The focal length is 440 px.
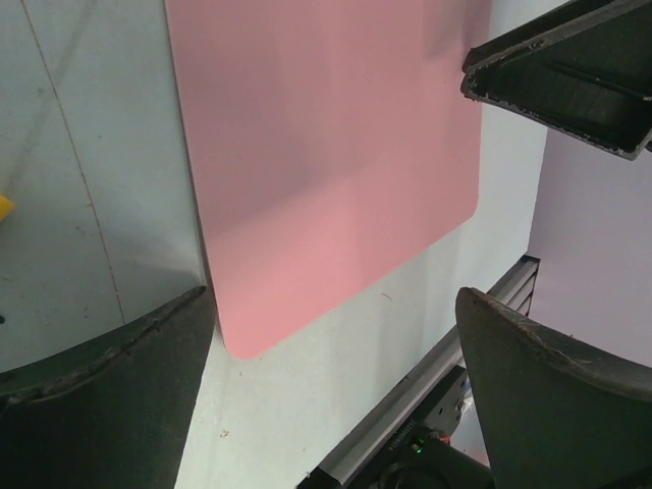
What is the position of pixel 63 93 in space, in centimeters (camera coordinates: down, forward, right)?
(-3.6, 10.5, -6.3)

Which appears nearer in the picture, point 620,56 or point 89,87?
point 89,87

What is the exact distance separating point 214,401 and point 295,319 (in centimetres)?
4.7

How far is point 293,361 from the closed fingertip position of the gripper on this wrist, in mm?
66

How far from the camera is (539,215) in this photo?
50.6 centimetres

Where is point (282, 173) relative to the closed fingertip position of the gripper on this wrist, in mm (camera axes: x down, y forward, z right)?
(-45, 15, -17)

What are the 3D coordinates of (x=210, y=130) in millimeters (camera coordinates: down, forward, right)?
(-35, 137, -36)

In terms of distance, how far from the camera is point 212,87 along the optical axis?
0.437 ft

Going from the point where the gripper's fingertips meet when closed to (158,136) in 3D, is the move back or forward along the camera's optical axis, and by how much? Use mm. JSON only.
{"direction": "back", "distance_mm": 24}

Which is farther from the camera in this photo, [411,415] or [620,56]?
[411,415]

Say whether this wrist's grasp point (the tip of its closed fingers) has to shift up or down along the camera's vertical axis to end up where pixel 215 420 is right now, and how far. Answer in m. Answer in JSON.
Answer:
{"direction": "down", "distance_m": 0.051}

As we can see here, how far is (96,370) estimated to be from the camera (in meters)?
0.083

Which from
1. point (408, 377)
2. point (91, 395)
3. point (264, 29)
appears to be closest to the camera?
point (91, 395)

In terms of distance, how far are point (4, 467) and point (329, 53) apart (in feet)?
0.510

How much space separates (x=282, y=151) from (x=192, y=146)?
38 millimetres

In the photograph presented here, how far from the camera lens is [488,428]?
0.387ft

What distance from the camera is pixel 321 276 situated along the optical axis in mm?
198

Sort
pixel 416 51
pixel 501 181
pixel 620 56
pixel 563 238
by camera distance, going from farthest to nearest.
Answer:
pixel 563 238, pixel 501 181, pixel 416 51, pixel 620 56

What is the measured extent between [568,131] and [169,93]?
6.61 inches

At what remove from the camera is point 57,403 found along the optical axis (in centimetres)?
7.0

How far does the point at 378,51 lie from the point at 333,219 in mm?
75

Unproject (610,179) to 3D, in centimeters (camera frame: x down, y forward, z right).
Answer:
(-6.7, 44.5, 29.5)

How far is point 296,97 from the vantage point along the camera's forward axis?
0.161 meters

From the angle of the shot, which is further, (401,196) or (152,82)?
(401,196)

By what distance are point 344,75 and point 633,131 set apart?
12.7 centimetres

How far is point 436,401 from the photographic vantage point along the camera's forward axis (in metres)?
0.342

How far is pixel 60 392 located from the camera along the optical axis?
0.072m
